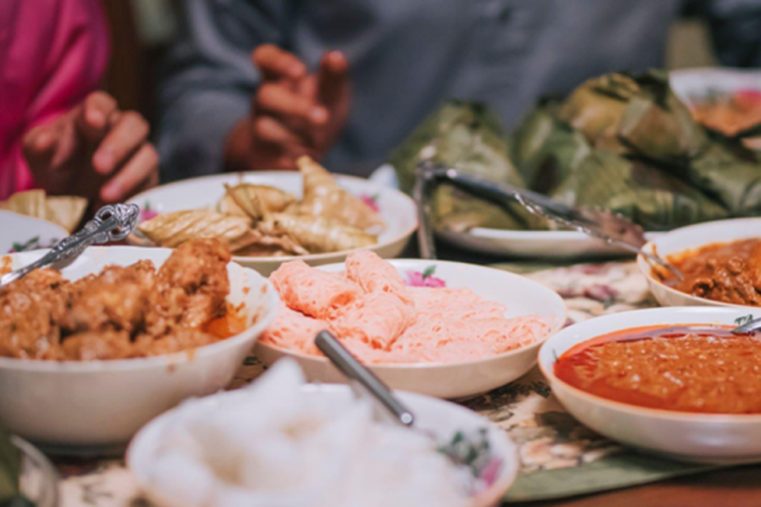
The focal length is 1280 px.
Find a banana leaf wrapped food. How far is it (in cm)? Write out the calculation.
Location: (636, 192)
Opposite edges: (569, 176), (727, 214)
Size in the image = sqrt((727 - 569)^2 + (214 - 176)^2) = 163 px
Physical size: about 13.4 cm
Distance from the camera = focal length * physical size / size in the image = 1280 * 13.4 / 163 = 105.2 cm
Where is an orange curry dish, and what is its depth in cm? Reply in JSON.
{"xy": [706, 368], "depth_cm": 71.5}
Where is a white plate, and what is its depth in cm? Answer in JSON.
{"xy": [555, 239], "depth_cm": 96.2}
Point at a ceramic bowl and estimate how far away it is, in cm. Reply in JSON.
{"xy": [694, 426], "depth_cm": 66.0}
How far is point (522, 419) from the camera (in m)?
0.739
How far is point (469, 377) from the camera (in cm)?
71.7
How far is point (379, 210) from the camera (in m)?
1.073
